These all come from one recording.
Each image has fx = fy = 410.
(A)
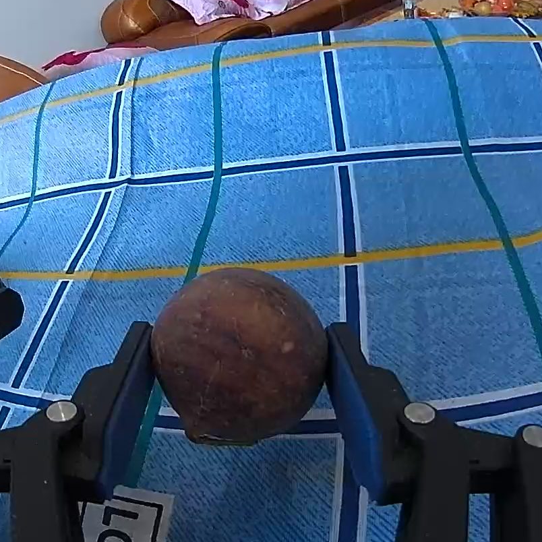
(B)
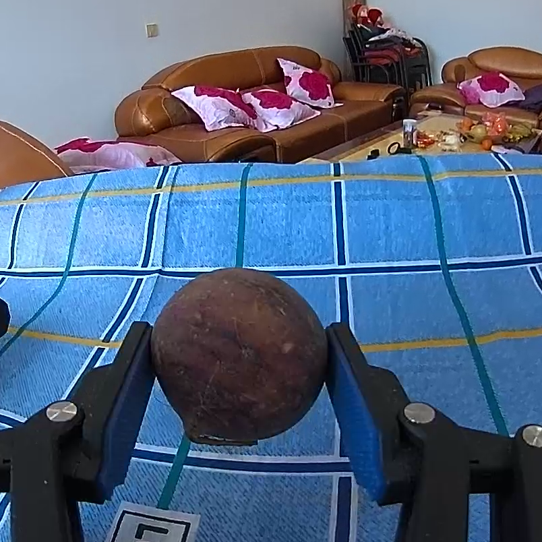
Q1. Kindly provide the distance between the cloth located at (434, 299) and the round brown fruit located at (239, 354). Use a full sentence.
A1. Going straight from the cloth located at (434, 299) to the round brown fruit located at (239, 354) covers 8.2 inches.

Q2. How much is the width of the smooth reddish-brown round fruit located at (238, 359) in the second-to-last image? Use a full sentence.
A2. From the image, the width of the smooth reddish-brown round fruit located at (238, 359) in the second-to-last image is estimated at 1.7 inches.

